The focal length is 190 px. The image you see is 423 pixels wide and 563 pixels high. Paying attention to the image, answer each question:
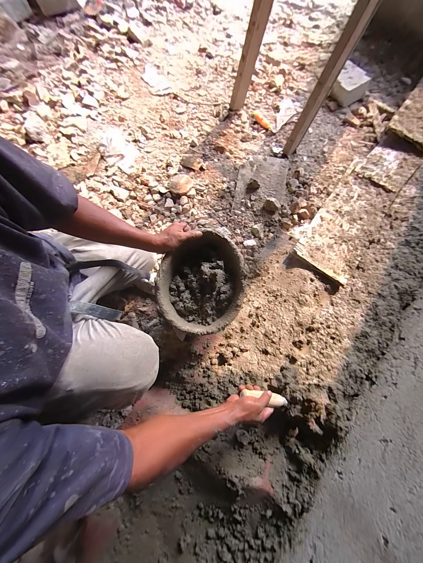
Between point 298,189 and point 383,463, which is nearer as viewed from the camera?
point 383,463

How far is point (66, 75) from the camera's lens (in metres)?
0.86

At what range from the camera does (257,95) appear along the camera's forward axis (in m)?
0.90

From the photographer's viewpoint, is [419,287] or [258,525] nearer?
[258,525]

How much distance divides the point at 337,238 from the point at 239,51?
110.0 centimetres

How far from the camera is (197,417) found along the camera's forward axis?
41.2 centimetres

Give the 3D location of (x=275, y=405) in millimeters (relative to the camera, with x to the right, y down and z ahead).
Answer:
(171, 332, 499)

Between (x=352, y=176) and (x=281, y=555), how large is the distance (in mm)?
1256

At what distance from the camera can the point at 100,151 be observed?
81.2 cm

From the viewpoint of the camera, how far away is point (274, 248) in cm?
73.4

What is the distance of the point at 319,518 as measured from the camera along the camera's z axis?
458mm

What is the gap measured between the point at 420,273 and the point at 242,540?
99.7 centimetres

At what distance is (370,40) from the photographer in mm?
937

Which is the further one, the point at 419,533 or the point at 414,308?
the point at 414,308

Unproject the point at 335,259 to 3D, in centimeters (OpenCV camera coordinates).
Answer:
(45.4, -7.9, 67.9)

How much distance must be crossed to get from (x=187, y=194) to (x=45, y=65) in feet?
3.05

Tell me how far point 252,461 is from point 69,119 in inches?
58.66

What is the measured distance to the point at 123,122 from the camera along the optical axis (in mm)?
854

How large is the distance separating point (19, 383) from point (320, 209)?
0.93m

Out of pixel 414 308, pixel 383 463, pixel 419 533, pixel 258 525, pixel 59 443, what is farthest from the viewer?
pixel 414 308

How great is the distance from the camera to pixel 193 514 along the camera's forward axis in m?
0.56

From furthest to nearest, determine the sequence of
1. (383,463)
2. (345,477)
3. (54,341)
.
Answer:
(345,477) > (383,463) > (54,341)

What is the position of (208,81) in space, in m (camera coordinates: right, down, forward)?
(-0.014, -0.993, 0.923)
